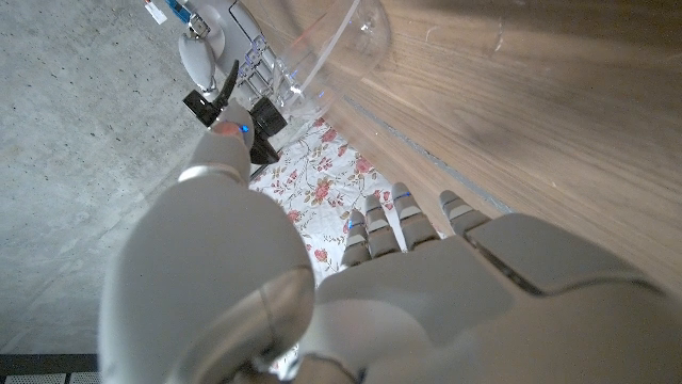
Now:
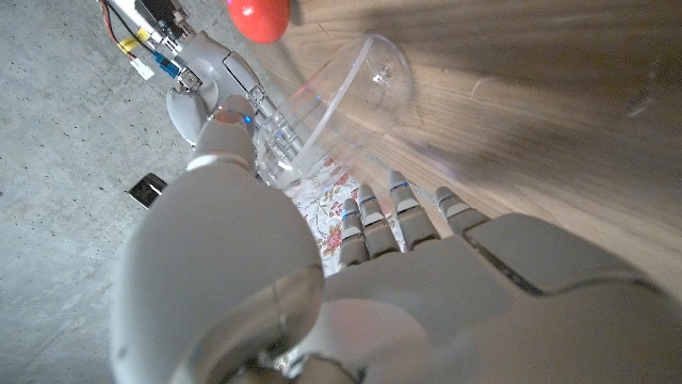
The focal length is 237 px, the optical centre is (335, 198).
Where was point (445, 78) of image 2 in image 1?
[410, 28]
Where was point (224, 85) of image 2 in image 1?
[230, 34]
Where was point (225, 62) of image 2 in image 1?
[231, 10]
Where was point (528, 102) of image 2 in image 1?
[455, 45]
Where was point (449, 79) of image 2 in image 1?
[412, 28]
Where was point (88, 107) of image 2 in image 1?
[75, 47]
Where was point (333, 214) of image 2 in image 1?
[321, 169]
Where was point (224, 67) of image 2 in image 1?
[230, 15]
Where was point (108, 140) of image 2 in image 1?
[97, 84]
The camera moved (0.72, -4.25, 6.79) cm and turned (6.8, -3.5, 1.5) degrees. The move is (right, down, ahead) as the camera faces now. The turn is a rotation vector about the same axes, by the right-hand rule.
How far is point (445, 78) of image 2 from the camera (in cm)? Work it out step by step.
Match in image 1: (410, 28)
Lens distortion: small, but non-square pixels can throw off triangulation
Depth ≈ 13.6 cm
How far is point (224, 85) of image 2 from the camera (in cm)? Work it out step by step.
Match in image 1: (230, 34)
Lens distortion: small, but non-square pixels can throw off triangulation
Depth ≈ 32.5 cm
